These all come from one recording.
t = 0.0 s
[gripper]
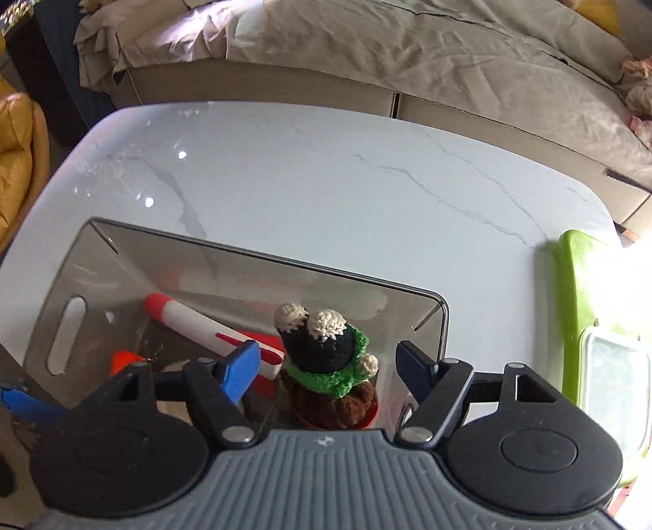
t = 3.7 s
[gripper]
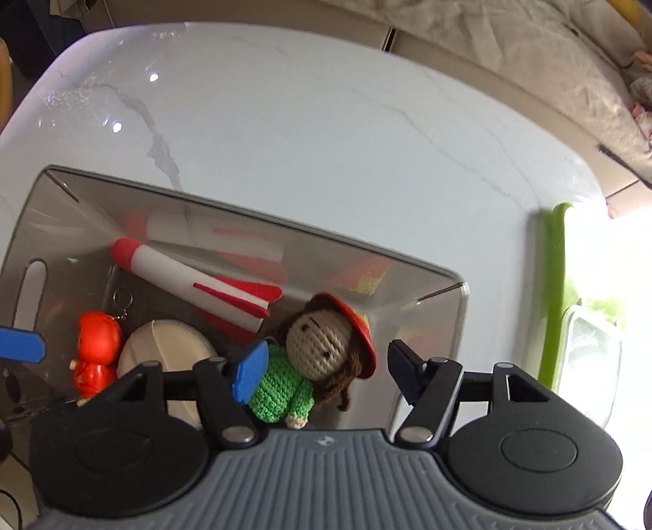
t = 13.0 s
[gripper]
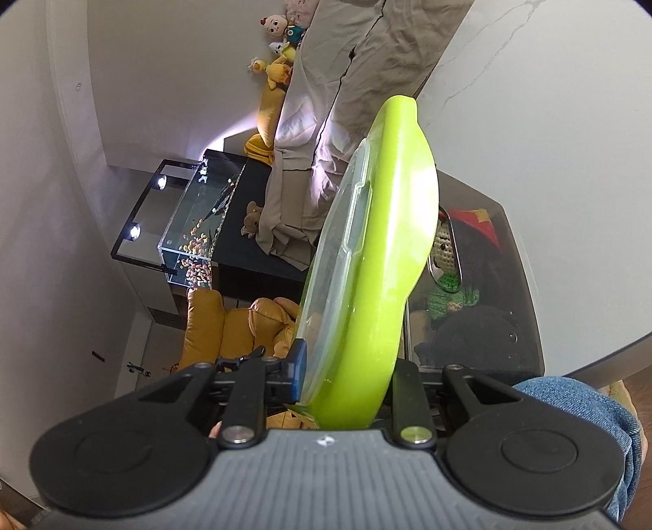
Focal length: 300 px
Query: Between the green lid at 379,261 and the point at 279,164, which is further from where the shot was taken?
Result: The point at 279,164, by depth.
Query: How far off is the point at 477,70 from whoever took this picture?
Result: Depth: 33.7 cm.
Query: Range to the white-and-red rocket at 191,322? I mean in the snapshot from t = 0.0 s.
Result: 23.4 cm from the camera.
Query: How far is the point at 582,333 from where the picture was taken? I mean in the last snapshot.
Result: 16.1 cm or so.
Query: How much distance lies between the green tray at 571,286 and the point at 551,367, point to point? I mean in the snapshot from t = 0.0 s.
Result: Around 10.8 cm, point to point.
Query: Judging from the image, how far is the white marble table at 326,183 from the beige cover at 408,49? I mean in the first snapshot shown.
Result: It's about 58.8 cm.
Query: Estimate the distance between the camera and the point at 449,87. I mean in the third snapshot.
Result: Maybe 41.6 cm.
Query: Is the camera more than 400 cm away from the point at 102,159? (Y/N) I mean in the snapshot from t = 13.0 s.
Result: N
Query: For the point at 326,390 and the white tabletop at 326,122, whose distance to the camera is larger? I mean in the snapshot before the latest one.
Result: I'd go with the white tabletop at 326,122.
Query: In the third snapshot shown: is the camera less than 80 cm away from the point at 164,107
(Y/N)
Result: N
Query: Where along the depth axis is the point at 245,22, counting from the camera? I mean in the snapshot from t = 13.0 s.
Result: The camera is 126.0 cm from the point at 245,22.
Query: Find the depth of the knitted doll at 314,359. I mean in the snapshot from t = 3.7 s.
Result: The knitted doll at 314,359 sits about 20.2 cm away.
